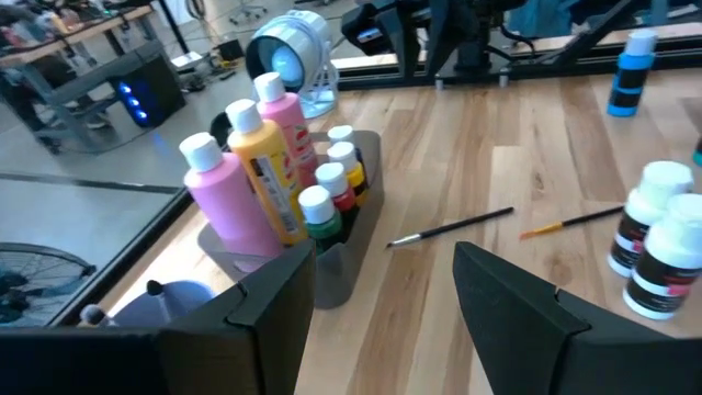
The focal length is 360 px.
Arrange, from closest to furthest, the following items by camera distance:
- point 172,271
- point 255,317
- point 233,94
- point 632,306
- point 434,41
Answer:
point 255,317
point 632,306
point 434,41
point 172,271
point 233,94

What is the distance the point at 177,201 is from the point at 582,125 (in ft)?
1.866

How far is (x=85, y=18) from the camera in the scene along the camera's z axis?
3.018 meters

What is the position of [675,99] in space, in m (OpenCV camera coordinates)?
(0.427, -0.134, 0.466)

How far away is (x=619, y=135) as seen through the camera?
0.435 m

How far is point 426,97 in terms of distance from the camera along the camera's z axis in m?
0.628

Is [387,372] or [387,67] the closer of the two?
[387,372]

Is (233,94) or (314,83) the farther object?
(233,94)

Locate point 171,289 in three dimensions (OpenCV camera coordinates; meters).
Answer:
(-0.113, 0.055, 0.219)

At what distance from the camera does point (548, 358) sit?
0.200 feet

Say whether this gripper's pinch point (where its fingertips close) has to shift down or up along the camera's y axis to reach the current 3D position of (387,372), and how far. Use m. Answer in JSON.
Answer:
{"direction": "down", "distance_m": 0.115}

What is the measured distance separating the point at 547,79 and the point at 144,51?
371.1cm

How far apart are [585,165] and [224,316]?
0.457 m

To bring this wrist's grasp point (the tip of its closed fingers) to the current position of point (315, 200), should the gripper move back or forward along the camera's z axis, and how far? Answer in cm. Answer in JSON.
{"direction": "forward", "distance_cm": 18.7}

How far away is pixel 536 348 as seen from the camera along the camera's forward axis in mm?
64

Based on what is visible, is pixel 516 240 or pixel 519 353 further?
pixel 516 240

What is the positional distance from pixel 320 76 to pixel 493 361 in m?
0.600

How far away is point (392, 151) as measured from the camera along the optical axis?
0.517 meters

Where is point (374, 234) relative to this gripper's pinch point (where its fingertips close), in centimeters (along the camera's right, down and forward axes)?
(1.4, 1.8, 28.6)

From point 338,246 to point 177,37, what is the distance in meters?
4.564

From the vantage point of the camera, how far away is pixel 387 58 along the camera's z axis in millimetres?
779

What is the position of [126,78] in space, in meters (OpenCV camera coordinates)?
(-1.955, -1.054, 3.036)

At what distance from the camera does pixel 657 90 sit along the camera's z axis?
0.491 m

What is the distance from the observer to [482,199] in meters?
0.402

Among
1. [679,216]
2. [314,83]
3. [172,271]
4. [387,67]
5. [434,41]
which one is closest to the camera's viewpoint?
[679,216]

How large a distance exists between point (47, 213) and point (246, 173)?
9.725ft

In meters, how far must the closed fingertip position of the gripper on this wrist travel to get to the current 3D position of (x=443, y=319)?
0.218
